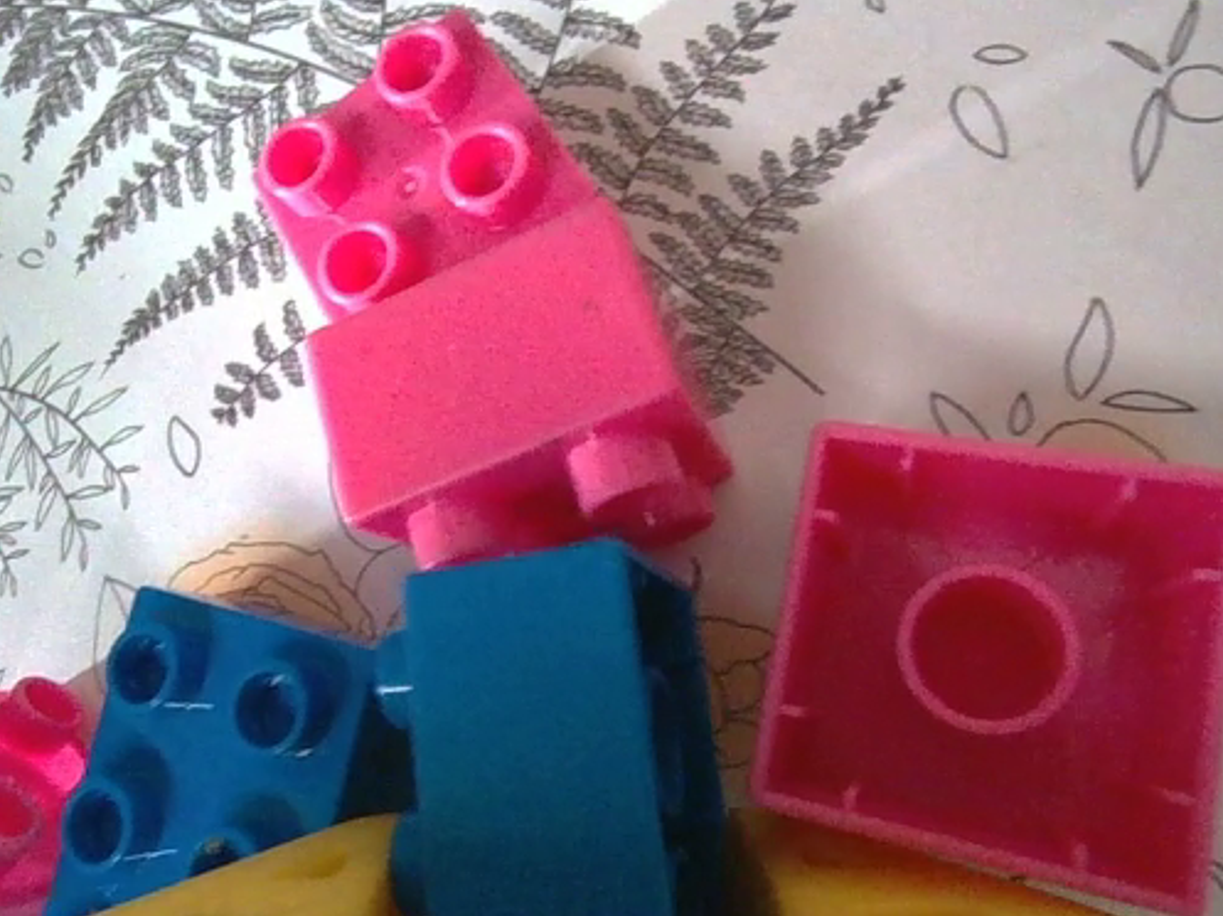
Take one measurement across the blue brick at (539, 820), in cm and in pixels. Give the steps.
Actual span ≈ 2.9 cm
Endpoints: (399, 831), (723, 808)
Span in the image = √((723 - 399)² + (831 - 808)²) = 325 px
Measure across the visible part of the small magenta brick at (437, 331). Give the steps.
Actual span ≈ 3.1 cm
Endpoints: (312, 387), (632, 244)
Span in the image = √((632 - 312)² + (387 - 244)²) = 350 px
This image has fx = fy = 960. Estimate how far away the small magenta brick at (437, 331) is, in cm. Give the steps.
Distance = focal length · actual span / span in the image = 960 · 3.1 / 350 = 8.5 cm
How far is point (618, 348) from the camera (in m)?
0.079
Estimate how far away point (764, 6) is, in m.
0.116
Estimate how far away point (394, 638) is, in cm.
8.4
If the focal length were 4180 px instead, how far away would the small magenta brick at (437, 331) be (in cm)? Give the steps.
Distance = focal length · actual span / span in the image = 4180 · 3.1 / 350 = 37.0 cm
